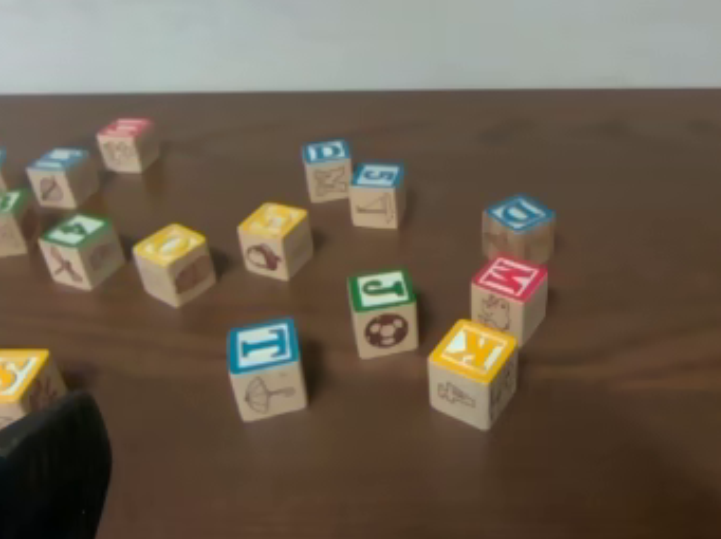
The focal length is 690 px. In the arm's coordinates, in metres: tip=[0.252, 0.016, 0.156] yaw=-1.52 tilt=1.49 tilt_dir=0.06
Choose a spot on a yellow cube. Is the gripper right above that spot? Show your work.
Yellow cube: pixel (468, 373)
Spot straight below the gripper: below the picture
Gap right in the picture ≈ 0.006 m
Gap up in the picture ≈ 0.150 m
Picture right, in the arm's axes = (cos(yaw), sin(yaw)) = (cos(-1.52), sin(-1.52)) = (0.051, -0.999)
Picture up, in the arm's axes = (-sin(yaw), cos(yaw)) = (0.999, 0.051)
Move = gap right * picture right + gap up * picture up = 0.006 * (0.051, -0.999) + 0.150 * (0.999, 0.051) = (0.150, 0.002) m
Target = tip + move = (0.252, 0.016) + (0.150, 0.002) = (0.402, 0.018) m
Distance to move = sqrt(0.150^2 + 0.002^2) = 0.150 m
Lined up (within 0.02 m)? 0.150 >= 0.02, so no
